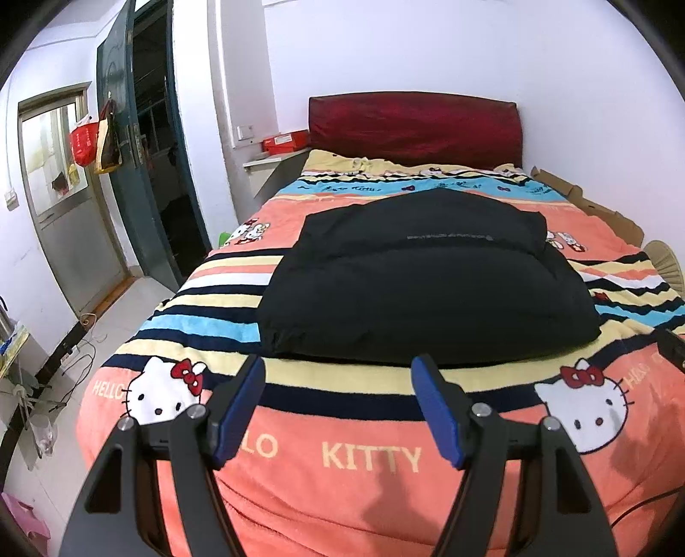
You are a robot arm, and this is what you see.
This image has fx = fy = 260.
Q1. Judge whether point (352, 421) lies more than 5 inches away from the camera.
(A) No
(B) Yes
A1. B

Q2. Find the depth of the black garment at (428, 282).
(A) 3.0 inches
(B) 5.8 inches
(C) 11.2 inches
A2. C

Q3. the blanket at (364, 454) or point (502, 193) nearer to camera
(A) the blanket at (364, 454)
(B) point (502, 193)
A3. A

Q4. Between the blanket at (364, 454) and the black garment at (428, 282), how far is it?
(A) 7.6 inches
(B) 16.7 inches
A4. A

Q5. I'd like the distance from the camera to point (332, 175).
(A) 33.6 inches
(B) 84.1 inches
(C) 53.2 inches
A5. C

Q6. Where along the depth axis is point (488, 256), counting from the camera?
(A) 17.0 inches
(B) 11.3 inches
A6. B

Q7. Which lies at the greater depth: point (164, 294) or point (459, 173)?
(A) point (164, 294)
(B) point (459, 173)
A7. A

